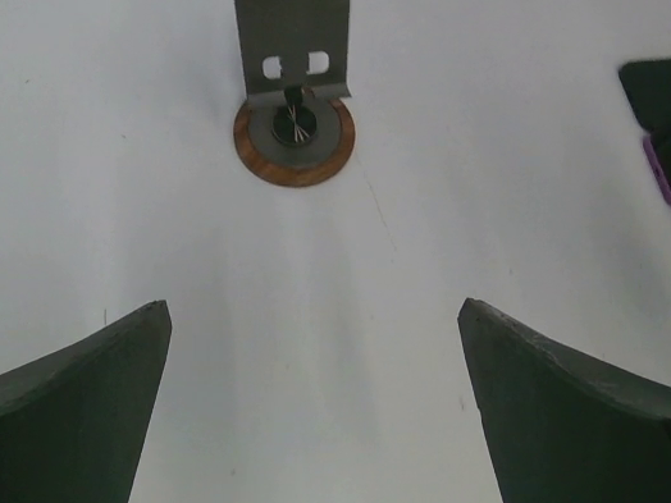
What's the range from the camera to the surface at x=181, y=105?
15.2 in.
How much is the distance from the surface at x=8, y=224 to the surface at x=181, y=105?
6.0 in.
How much is the distance from the surface at x=466, y=12 to the surface at x=196, y=396?
15.7 in.
Find the distance between the surface at x=466, y=12 and the camera.
17.9 in.
